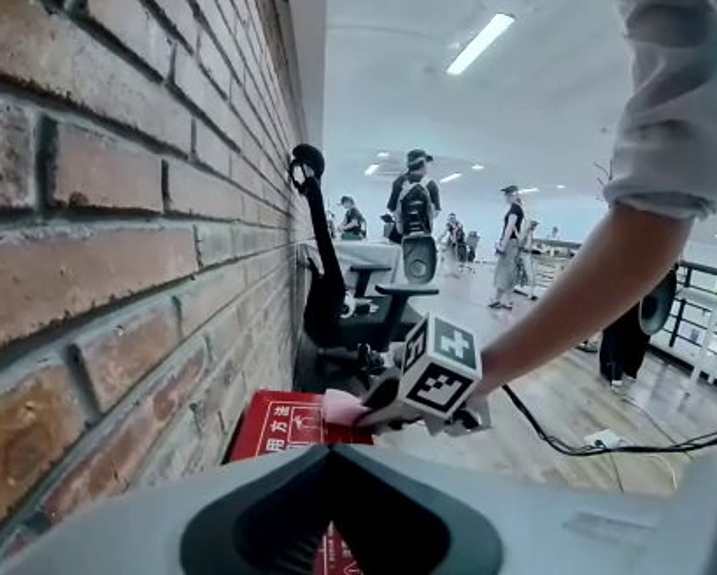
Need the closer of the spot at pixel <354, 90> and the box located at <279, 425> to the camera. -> box located at <279, 425>
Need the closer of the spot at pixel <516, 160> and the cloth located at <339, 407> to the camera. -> cloth located at <339, 407>
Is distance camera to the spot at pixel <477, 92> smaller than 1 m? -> no
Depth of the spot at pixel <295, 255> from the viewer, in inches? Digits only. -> 52.1
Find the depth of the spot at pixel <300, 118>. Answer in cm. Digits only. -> 133.4
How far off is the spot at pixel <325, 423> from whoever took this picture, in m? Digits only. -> 0.364
